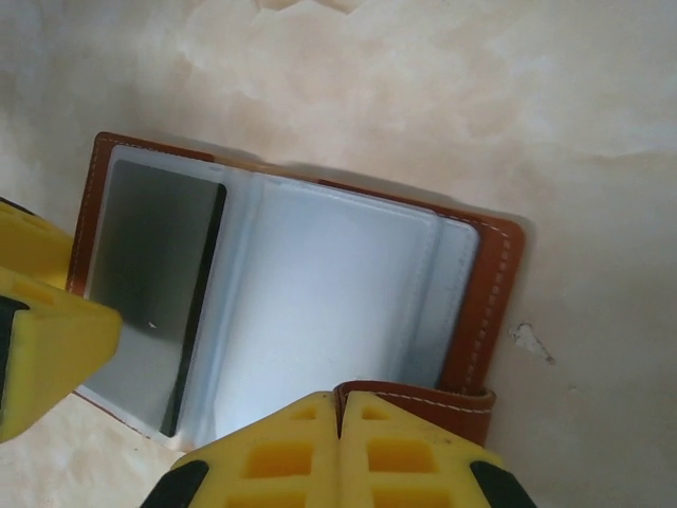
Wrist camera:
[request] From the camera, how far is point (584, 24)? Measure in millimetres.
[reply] 96
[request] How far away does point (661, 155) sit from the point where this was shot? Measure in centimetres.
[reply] 8.9
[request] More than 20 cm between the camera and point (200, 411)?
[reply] No
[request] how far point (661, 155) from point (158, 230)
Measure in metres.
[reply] 0.143
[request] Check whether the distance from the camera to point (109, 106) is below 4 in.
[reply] No
